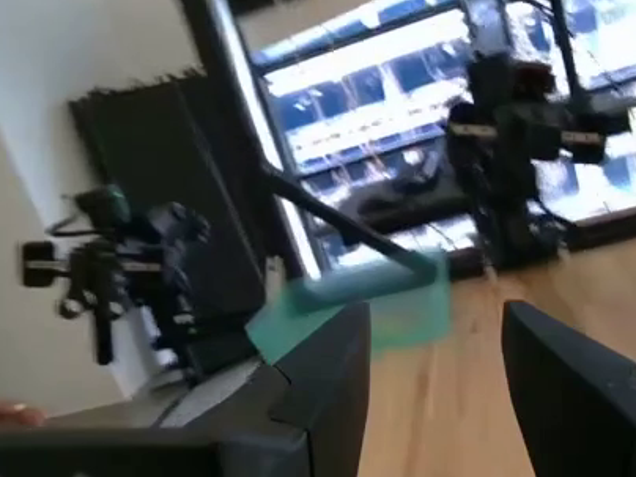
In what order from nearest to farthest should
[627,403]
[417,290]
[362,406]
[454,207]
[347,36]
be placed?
[627,403]
[362,406]
[417,290]
[454,207]
[347,36]

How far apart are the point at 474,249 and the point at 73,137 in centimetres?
289.0

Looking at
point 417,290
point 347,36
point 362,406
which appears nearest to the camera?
point 362,406

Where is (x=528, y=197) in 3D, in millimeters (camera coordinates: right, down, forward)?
(299, -58, 693)

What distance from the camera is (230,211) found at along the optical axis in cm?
333.6

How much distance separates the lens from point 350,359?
0.258ft

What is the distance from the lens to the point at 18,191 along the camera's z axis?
2.882 m

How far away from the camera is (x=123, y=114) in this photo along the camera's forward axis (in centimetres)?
317.6

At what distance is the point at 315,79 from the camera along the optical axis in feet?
12.018

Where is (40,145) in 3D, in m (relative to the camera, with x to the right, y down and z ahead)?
(-1.457, -0.495, 2.946)

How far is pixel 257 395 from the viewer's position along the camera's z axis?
67 millimetres

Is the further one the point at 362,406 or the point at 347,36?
the point at 347,36

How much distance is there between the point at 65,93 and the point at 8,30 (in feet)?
1.255

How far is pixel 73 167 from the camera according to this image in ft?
10.062

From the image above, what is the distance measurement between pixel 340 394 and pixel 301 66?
3798 mm

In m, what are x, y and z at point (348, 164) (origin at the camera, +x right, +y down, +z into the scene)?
(0.233, -0.532, 3.682)

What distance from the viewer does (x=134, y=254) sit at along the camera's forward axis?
2.537 feet

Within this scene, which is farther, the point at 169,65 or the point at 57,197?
the point at 169,65

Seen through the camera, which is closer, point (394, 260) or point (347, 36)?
point (394, 260)

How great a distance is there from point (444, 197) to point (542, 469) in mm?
1067

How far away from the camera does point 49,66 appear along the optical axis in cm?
306.2

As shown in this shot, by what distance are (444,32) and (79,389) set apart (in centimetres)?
321.4

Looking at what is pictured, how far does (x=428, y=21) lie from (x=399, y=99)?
551 millimetres
